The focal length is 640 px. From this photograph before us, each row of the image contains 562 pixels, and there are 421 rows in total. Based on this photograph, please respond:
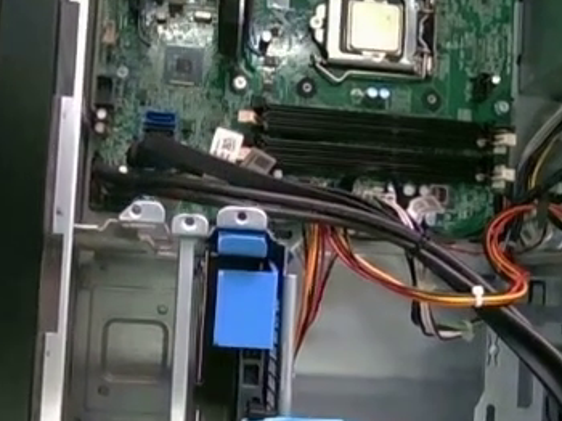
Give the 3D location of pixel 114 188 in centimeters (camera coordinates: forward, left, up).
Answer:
(32.5, 8.5, 1.1)

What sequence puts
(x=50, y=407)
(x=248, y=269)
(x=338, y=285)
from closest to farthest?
(x=50, y=407) < (x=248, y=269) < (x=338, y=285)

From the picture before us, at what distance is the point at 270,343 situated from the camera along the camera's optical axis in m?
0.216

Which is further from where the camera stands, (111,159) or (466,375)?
(466,375)

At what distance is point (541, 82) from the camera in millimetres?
387

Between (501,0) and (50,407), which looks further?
(501,0)

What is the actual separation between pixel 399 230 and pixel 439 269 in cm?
2.7

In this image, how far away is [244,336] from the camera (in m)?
0.214

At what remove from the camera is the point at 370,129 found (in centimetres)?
37.2

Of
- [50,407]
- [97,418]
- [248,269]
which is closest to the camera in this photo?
[50,407]

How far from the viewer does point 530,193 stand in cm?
37.4

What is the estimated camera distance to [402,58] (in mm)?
381

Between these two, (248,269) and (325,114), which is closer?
(248,269)

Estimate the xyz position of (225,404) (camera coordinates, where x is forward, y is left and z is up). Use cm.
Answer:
(21.4, 1.9, -6.7)

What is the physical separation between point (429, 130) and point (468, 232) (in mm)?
63

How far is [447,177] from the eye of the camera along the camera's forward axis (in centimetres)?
37.4

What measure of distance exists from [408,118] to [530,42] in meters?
0.092

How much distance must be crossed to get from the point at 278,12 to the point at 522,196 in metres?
0.177

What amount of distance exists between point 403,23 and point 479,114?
0.070 m

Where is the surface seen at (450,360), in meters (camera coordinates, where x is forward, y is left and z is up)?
(0.385, -0.103, -0.092)

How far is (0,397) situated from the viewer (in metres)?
0.186

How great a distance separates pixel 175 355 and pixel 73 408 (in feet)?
0.549

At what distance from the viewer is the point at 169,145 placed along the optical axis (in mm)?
296
